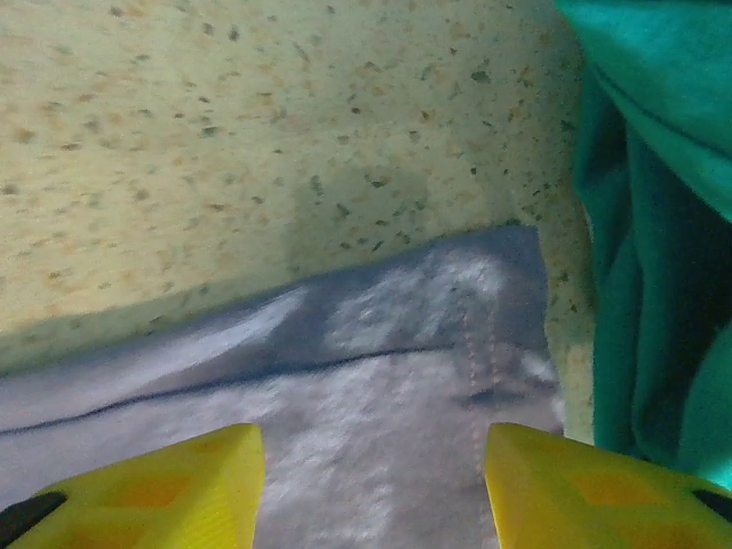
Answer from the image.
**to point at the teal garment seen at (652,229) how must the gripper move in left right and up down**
right 5.2 cm and up 4.4 cm

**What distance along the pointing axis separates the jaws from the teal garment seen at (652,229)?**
1.1 cm

